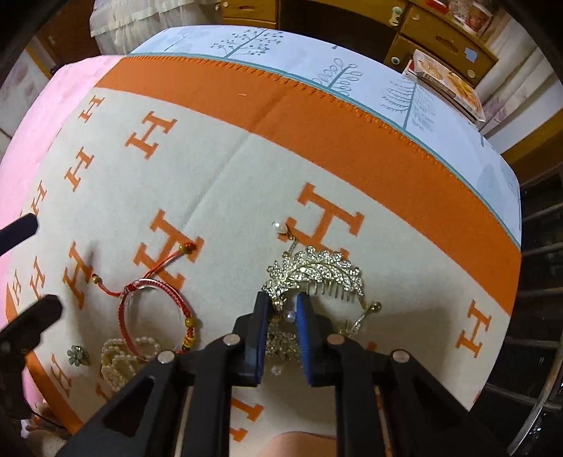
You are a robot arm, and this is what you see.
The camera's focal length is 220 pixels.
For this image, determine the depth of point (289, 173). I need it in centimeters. 14.2
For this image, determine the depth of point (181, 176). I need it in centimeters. 14.1
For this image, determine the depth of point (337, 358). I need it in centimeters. 7.2
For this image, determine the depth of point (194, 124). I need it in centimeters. 15.0
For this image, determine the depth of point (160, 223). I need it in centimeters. 13.5
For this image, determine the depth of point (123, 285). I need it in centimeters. 12.6
